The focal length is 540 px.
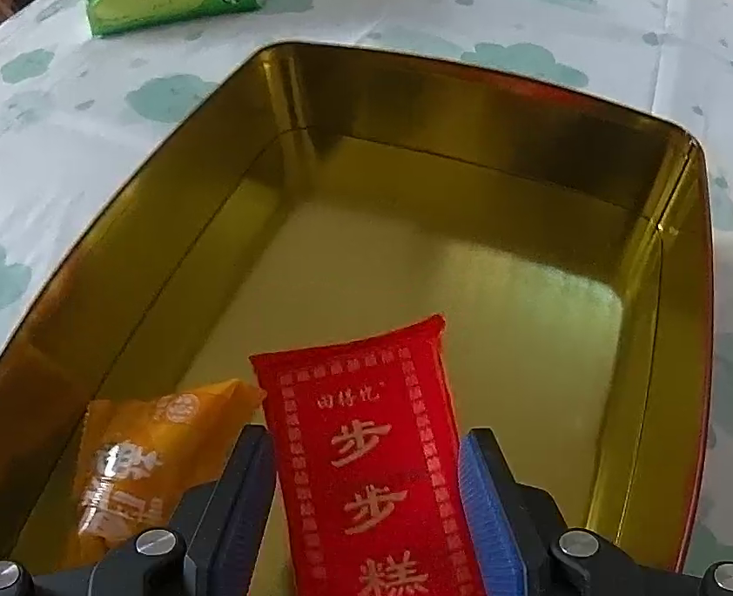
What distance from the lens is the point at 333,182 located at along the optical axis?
0.222 meters

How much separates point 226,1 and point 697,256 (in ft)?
1.068

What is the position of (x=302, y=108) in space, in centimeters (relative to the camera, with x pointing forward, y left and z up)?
(22.5, 2.8, 8.3)

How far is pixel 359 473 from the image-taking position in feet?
0.451

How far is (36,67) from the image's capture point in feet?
1.073

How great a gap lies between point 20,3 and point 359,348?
2.513m

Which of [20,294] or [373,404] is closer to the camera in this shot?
[373,404]

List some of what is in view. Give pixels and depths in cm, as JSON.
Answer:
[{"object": "orange snack packet", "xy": [154, 461], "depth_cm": 12.2}, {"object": "gold-lined red tin", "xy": [668, 269], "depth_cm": 16.5}, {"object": "red snack packet", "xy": [380, 513], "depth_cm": 13.1}]

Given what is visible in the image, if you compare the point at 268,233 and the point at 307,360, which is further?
the point at 268,233

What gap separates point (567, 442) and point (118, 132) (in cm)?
26.1

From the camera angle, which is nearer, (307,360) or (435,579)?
(435,579)

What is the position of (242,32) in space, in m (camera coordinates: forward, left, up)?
(0.310, 0.080, 0.171)

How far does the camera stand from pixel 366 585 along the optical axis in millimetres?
121

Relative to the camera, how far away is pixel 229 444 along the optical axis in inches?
5.30

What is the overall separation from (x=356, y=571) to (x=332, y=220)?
13.3cm

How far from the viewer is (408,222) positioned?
0.682 ft

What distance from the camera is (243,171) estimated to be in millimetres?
217

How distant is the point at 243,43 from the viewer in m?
0.301
